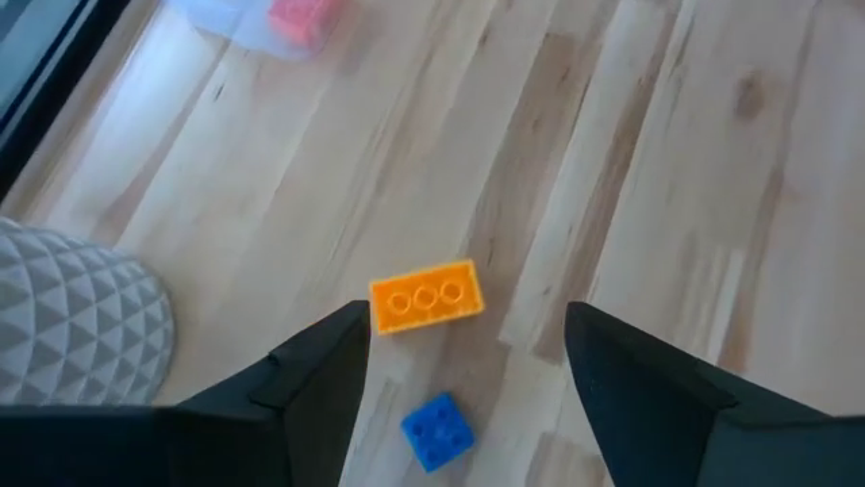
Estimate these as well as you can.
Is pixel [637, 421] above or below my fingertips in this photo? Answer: Below.
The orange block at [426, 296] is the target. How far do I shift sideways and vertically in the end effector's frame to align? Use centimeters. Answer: 1.6 centimeters left, then 6.1 centimeters down.
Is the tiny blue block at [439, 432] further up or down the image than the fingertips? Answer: Down.
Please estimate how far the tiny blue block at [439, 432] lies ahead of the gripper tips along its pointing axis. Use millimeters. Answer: Approximately 99 millimeters.
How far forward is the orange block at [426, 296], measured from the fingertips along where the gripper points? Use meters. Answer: Approximately 0.139 meters.
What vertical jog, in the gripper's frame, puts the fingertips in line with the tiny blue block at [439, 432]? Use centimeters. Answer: 12.6 centimeters down.
